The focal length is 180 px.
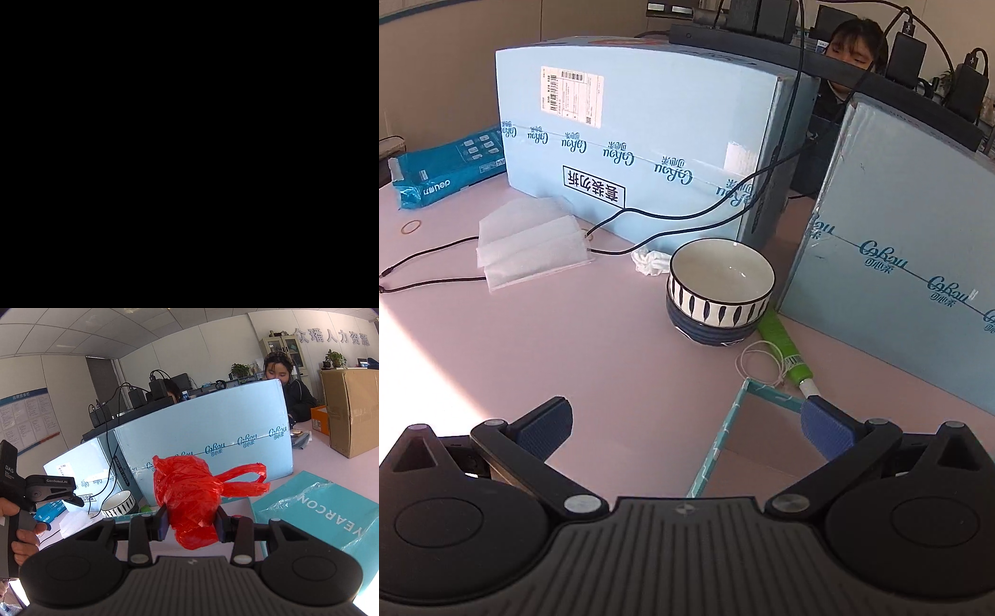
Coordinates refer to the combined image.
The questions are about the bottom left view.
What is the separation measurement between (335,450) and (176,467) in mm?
586

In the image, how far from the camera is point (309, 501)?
0.943 ft

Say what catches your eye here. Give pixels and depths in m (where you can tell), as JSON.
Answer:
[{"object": "teal lid", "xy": [319, 511], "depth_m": 0.253}, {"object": "crumpled red plastic bag", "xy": [189, 492], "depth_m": 0.115}, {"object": "open teal box", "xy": [255, 514]}]

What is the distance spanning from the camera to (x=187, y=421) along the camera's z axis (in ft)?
1.335

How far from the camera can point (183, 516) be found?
112 millimetres

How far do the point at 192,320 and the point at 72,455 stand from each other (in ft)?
11.346

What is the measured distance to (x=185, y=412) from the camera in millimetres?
399

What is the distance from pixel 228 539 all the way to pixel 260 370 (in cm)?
365.2

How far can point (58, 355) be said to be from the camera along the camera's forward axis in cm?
178.6

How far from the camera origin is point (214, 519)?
112 mm

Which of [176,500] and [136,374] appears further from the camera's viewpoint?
[136,374]

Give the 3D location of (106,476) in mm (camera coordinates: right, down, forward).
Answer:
(-265, 35, 509)

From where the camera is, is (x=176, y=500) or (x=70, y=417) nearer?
(x=176, y=500)

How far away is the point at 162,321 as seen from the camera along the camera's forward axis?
7.511ft

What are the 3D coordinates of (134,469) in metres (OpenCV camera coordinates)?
(-0.159, 0.014, 0.477)

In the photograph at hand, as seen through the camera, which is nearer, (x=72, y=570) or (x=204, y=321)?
(x=72, y=570)

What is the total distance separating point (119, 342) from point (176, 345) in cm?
121.3

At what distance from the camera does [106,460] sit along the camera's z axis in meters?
0.480
